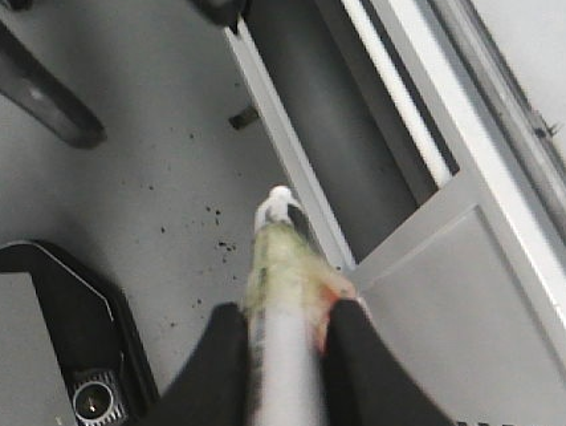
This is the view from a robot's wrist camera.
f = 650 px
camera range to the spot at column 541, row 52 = 25.4 cm
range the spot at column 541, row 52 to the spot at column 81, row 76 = 106.8 cm
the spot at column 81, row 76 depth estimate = 119.3 cm
